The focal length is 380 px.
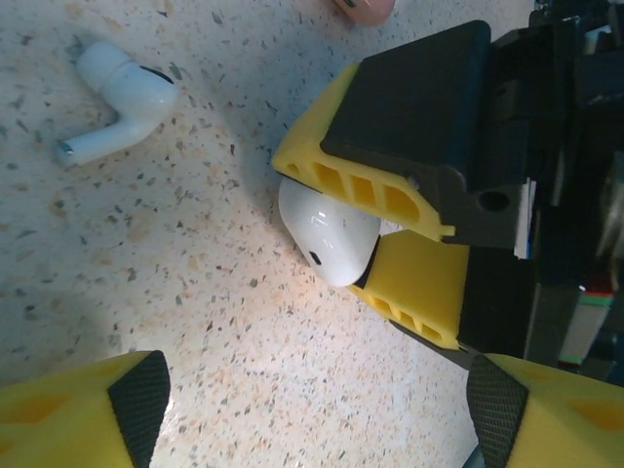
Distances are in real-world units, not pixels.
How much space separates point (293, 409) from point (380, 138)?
0.391 ft

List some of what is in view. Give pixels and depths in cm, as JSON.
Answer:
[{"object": "desk", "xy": [194, 302], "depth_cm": 11.9}]

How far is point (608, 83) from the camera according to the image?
7.7cm

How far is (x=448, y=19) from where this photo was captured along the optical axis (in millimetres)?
286

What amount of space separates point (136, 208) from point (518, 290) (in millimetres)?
115

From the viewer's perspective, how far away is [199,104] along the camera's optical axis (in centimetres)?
11.9

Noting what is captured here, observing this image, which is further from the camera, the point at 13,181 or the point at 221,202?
the point at 221,202

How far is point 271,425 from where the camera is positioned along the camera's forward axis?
148mm

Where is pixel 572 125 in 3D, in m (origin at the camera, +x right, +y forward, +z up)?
(0.057, 0.081, 0.023)

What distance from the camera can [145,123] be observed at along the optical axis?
0.097m

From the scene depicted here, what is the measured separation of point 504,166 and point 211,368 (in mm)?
105

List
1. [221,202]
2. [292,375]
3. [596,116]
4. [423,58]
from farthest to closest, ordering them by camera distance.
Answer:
[292,375] > [221,202] > [423,58] > [596,116]

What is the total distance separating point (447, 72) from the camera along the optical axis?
9.5 cm

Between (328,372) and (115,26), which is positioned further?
(328,372)

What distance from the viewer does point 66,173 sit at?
0.298ft

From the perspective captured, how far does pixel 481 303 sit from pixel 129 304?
109 millimetres

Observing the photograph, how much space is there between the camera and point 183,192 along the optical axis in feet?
0.379

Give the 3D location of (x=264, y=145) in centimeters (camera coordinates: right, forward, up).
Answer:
(-1.8, 14.2, 3.3)
